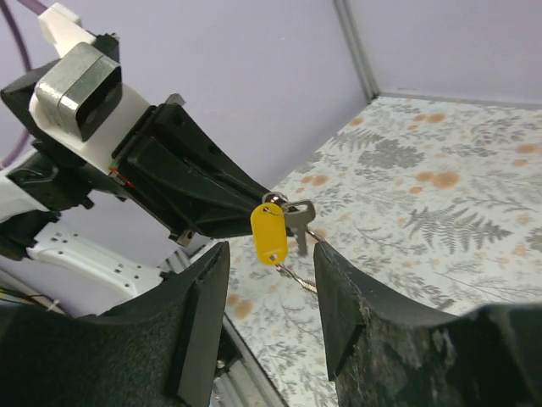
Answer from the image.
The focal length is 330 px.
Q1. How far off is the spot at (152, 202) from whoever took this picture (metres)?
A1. 0.238 m

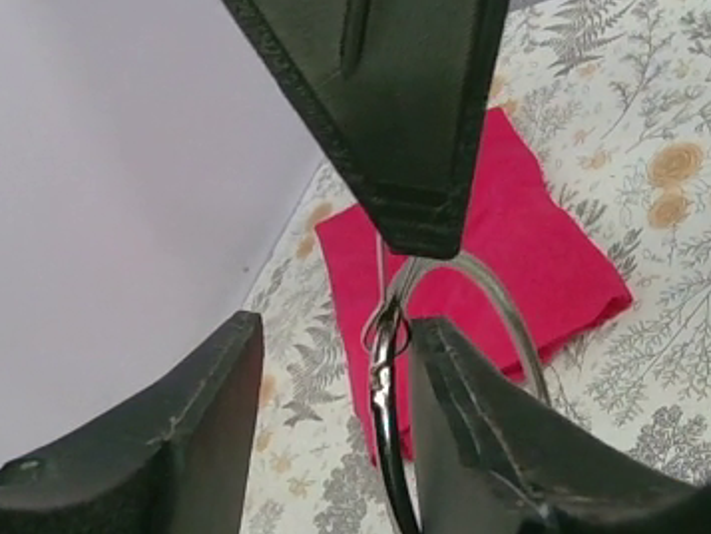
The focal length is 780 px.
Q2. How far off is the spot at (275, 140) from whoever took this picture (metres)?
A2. 0.911 m

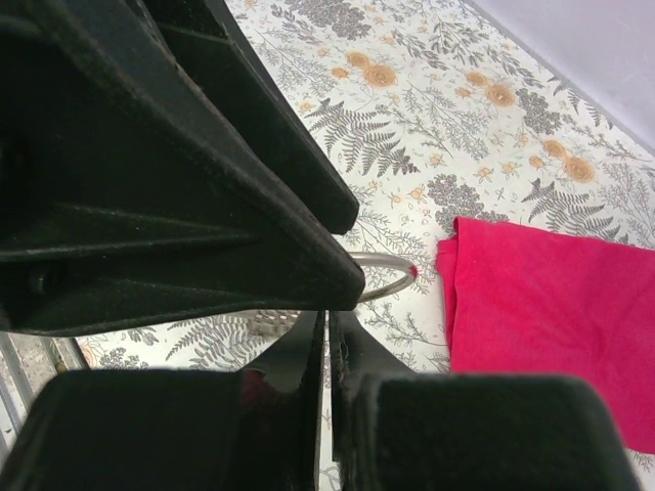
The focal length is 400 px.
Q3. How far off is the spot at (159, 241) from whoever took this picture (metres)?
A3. 0.080 m

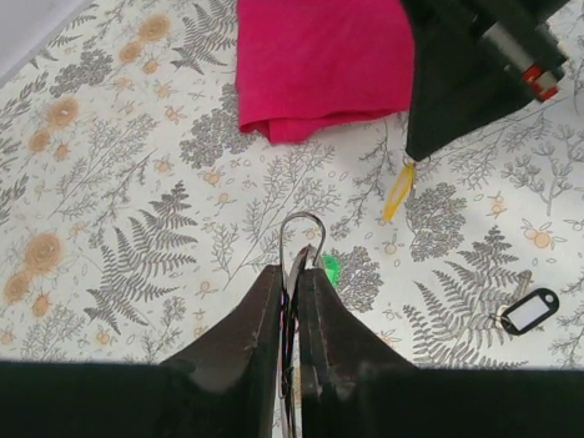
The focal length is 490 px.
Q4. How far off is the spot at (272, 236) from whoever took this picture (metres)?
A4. 0.446 m

